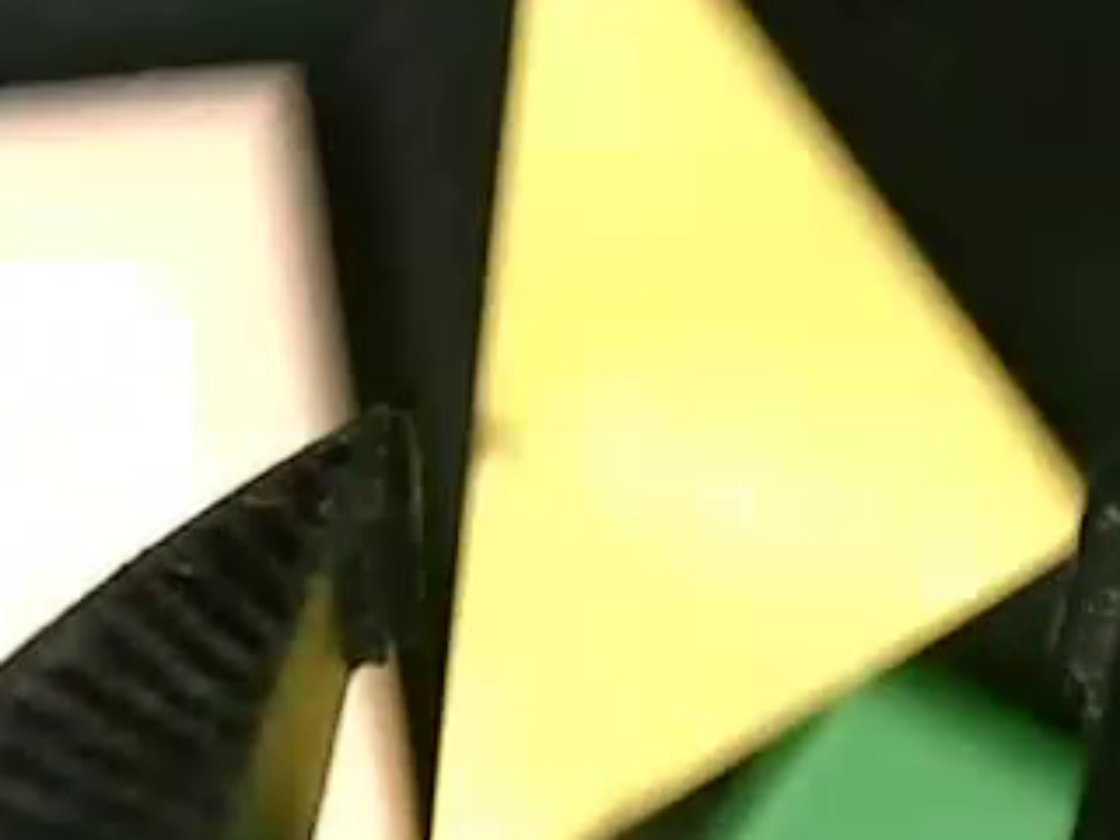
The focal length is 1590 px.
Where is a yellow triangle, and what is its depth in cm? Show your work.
Location: (757, 470)
Endpoints: (479, 364), (1036, 420)
Apparent size = sqrt((1036 - 479)**2 + (420 - 364)**2) = 560 px
Real size ~ 4.7 cm
Depth = focal length * real size / apparent size = 1590 * 4.7 / 560 = 13.3 cm
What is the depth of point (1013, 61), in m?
0.12
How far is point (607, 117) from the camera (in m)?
0.12
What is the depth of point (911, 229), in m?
0.13
